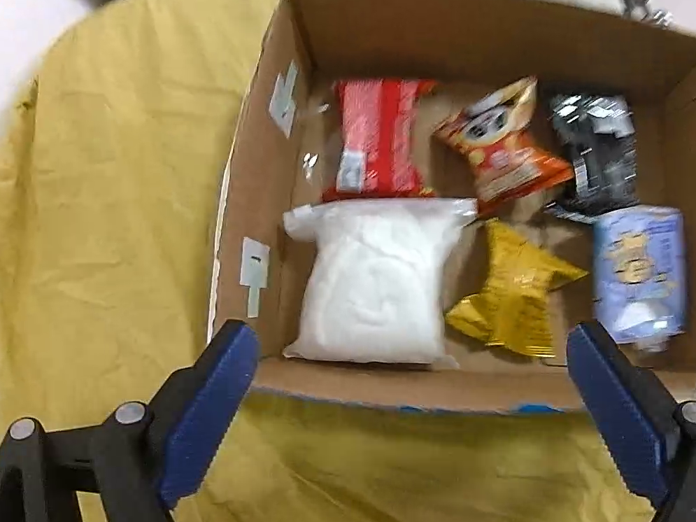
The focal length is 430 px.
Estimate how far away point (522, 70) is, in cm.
32.9
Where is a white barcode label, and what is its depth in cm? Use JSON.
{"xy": [350, 174], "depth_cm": 29.6}
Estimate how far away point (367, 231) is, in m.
0.261
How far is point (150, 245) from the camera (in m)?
0.294
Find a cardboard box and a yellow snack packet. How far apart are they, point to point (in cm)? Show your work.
Cardboard box: pixel (475, 42), depth: about 30.5 cm
Yellow snack packet: pixel (506, 313), depth: about 27.0 cm
Difference in the image plane: about 19.4 cm
Depth difference = 30.5 - 27.0 = 3.5 cm
Total distance = sqrt(difference in the image plane^2 + depth difference^2) = sqrt(19.4^2 + 3.5^2) = 19.7 cm
